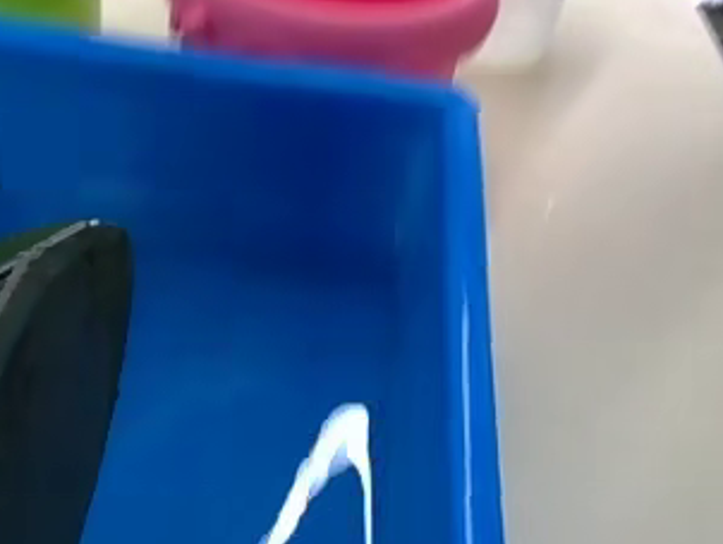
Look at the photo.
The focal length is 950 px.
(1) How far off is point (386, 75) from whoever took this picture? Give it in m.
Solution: 0.288 meters from the camera.
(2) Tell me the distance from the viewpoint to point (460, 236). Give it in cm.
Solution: I'd say 23.8 centimeters.
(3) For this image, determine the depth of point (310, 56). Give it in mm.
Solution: Estimated at 298 millimeters.
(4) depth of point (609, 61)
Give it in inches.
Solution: 19.0 inches from the camera.
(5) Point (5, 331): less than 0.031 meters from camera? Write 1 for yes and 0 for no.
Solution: 0
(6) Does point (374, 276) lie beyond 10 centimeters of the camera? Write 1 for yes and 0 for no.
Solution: 1
